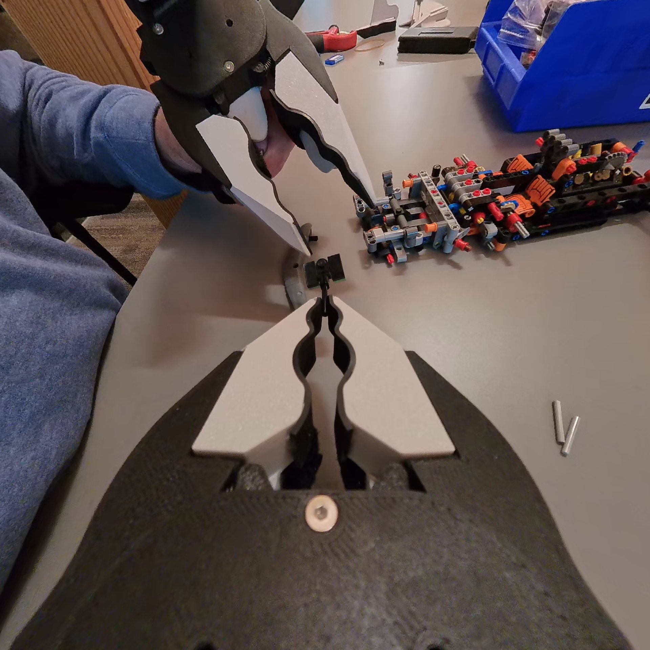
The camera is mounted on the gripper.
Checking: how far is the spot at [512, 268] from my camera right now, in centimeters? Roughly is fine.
Depth: 22 cm.
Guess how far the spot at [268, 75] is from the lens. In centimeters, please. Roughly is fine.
Looks like 18 cm.
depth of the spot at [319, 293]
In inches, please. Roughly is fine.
I'd estimate 9 in.
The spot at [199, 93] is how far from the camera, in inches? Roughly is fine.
Roughly 6 in.
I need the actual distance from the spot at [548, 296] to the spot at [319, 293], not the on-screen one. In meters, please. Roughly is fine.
Around 0.17 m.
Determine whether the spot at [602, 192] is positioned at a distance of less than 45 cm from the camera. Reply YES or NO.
YES
